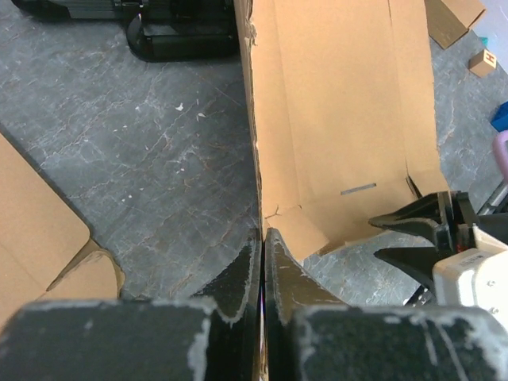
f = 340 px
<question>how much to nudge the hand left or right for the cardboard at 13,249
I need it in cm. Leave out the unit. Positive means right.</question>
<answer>-20.8</answer>
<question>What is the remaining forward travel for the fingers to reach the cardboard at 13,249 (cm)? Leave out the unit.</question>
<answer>6.2</answer>
